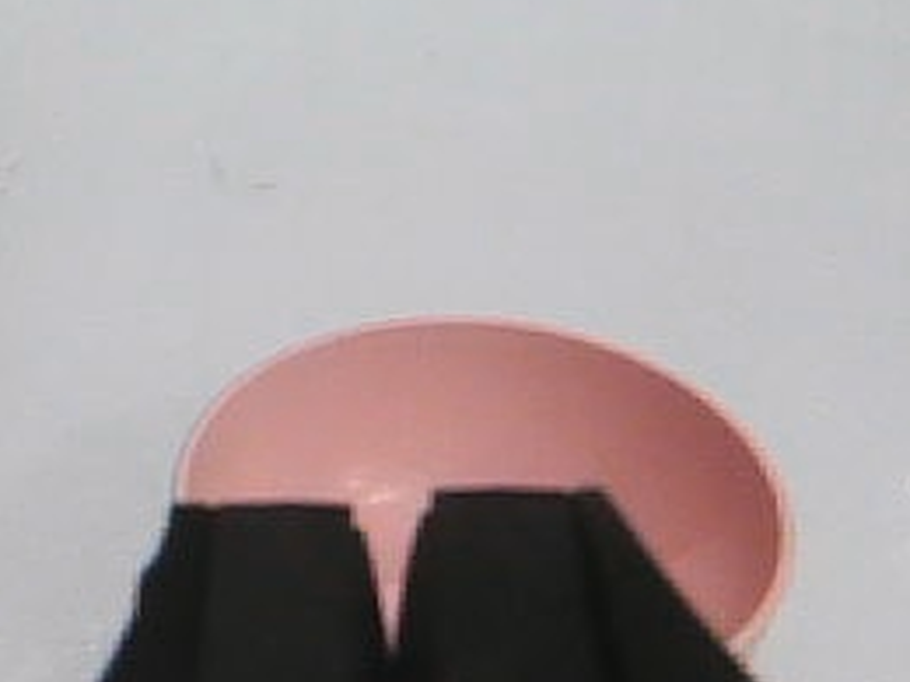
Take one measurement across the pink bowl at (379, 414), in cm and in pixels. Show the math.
Actual size: about 13.2 cm
Edges: (184, 451), (781, 494)
Apparent size = sqrt((781 - 184)^2 + (494 - 451)^2) = 599 px
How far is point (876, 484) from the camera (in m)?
0.476
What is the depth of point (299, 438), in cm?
41.9
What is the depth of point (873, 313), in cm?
55.3
